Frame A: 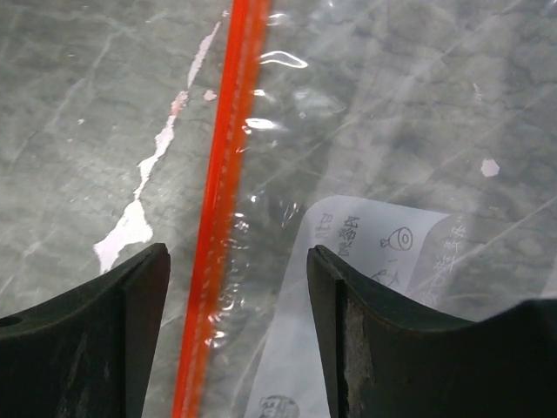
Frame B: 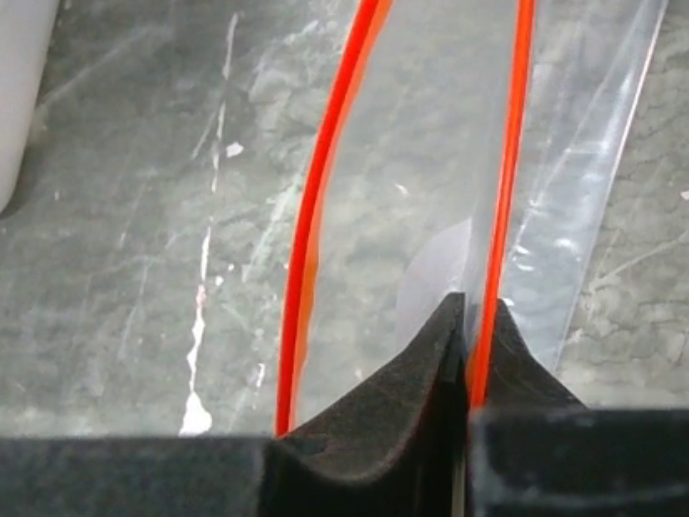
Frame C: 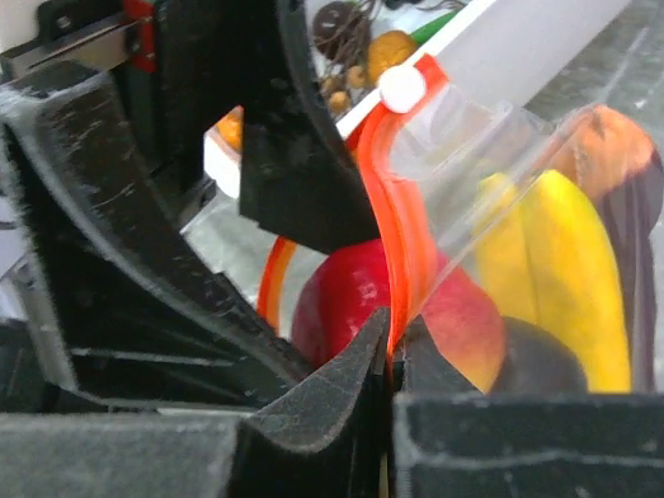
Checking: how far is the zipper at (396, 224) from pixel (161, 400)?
about 9.4 cm
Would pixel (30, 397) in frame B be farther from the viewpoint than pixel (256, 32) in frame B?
yes
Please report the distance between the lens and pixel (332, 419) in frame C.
about 7.5 cm
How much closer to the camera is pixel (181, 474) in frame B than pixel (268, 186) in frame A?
11.9 cm
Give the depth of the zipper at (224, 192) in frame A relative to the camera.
about 15.3 cm
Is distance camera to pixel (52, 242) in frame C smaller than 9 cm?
no
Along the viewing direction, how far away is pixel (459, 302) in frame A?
about 17.1 cm
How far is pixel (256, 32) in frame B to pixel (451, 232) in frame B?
about 13.4 cm
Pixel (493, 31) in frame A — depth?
about 13.7 cm
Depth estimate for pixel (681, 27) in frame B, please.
about 25.3 cm
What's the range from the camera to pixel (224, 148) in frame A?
about 14.7 cm
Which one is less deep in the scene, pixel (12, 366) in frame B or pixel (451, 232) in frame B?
pixel (451, 232) in frame B
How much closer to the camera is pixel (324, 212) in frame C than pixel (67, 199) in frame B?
18.1 cm
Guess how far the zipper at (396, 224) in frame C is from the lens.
about 14.1 cm
